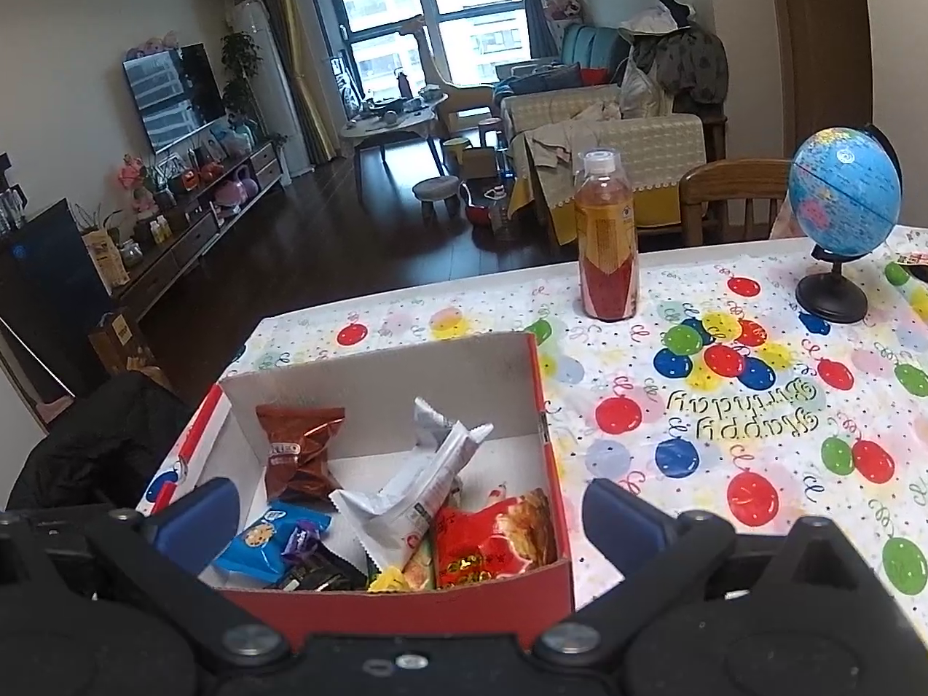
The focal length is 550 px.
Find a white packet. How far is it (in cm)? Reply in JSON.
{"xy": [390, 519], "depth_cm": 35.4}
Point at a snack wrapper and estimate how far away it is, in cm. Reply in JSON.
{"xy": [504, 539], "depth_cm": 32.0}
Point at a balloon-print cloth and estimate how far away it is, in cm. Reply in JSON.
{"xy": [726, 401], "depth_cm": 44.1}
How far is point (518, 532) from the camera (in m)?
0.323
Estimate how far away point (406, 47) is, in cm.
443.2
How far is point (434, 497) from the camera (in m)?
0.365
